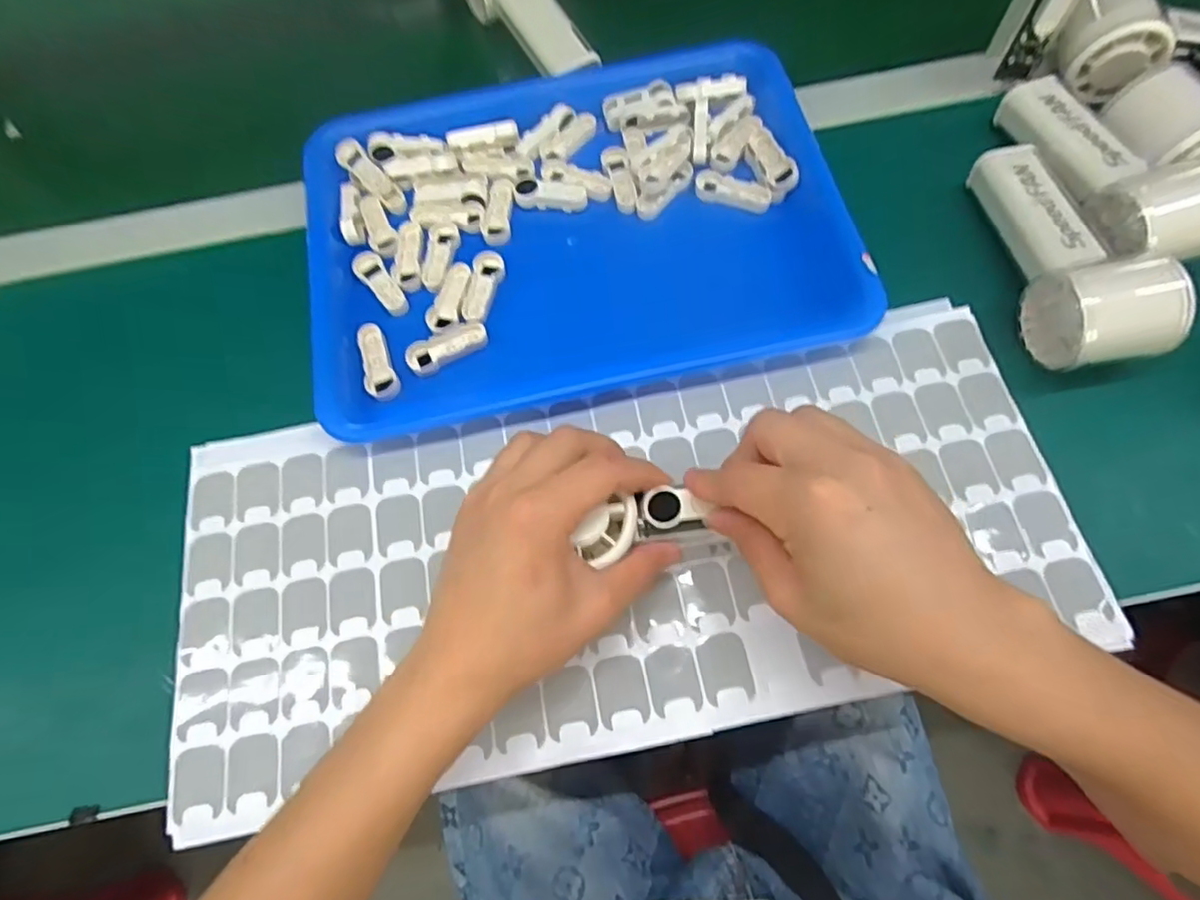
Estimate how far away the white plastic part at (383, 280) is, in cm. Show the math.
Edges: (358, 254), (402, 315)
Actual size ≈ 4.9 cm
Apparent size = sqrt((402 - 358)^2 + (315 - 254)^2) = 75 px
Focal length ≈ 640 px
Distance = focal length * actual size / apparent size = 640 * 4.9 / 75 = 41.8 cm
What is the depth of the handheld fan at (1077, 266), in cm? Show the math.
Edges: (1025, 143), (1103, 364)
Actual size ≈ 13.7 cm
Apparent size = sqrt((1103 - 1025)^2 + (364 - 143)^2) = 234 px
Distance = focal length * actual size / apparent size = 640 * 13.7 / 234 = 37.5 cm
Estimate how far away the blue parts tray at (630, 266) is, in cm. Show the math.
Edges: (308, 292), (834, 181)
Actual size ≈ 35.5 cm
Apparent size = sqrt((834 - 308)^2 + (292 - 181)^2) = 538 px
Distance = focal length * actual size / apparent size = 640 * 35.5 / 538 = 42.2 cm
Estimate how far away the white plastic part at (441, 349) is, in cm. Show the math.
Edges: (407, 365), (486, 328)
Actual size ≈ 5.4 cm
Apparent size = sqrt((486 - 407)^2 + (365 - 328)^2) = 87 px
Distance = focal length * actual size / apparent size = 640 * 5.4 / 87 = 39.7 cm
